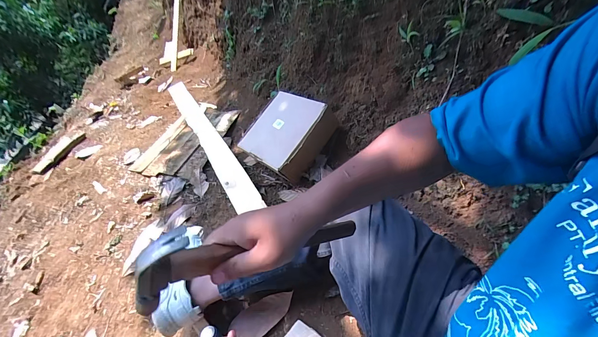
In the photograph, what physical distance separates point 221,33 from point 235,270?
1628 millimetres

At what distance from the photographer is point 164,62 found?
2055 mm

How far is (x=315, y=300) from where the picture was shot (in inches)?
25.93

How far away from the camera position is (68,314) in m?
0.79

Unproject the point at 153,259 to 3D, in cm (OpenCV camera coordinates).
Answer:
(-13.0, 8.1, 25.4)

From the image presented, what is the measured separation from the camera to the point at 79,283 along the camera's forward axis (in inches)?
33.42

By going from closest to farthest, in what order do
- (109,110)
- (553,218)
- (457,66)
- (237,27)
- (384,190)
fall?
(553,218), (384,190), (457,66), (237,27), (109,110)

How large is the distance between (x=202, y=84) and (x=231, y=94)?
391 millimetres

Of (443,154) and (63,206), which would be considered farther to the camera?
(63,206)

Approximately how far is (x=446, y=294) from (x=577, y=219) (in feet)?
0.83

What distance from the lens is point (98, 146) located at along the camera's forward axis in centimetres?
137.0

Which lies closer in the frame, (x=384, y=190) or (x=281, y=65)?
(x=384, y=190)

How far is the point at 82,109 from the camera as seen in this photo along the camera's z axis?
6.031 feet

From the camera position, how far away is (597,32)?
0.21 metres

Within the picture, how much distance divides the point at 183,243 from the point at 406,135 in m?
0.28

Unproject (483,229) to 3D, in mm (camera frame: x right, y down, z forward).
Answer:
(400, 132, 618)

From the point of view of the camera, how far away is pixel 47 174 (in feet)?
4.31

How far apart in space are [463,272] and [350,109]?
60.7 cm

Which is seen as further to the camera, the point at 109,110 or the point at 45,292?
the point at 109,110

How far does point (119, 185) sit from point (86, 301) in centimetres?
46.2

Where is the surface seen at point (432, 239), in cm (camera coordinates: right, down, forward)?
(23.0, 12.2, 49.2)

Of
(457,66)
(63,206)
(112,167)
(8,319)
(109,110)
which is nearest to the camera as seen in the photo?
(457,66)

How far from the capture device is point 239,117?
1269mm
